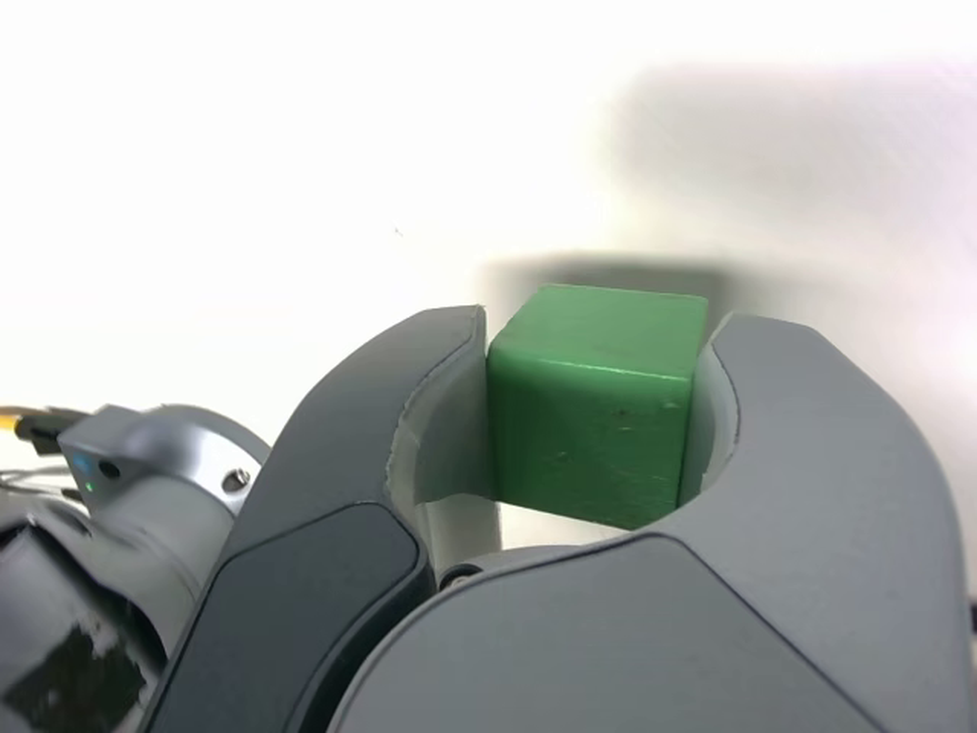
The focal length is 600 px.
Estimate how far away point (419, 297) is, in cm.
21.4
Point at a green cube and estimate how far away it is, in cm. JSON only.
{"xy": [591, 365], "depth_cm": 10.7}
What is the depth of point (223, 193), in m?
0.216
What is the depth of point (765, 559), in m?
0.059
